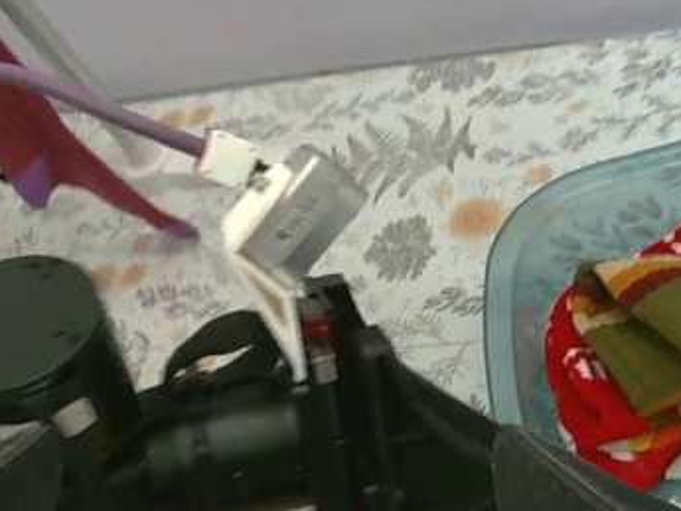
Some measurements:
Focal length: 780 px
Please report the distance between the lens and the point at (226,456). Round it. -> 27 cm.
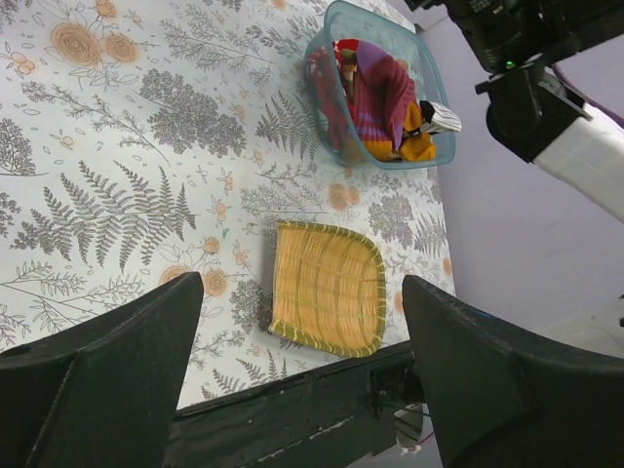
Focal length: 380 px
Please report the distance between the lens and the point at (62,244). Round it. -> 31 cm.
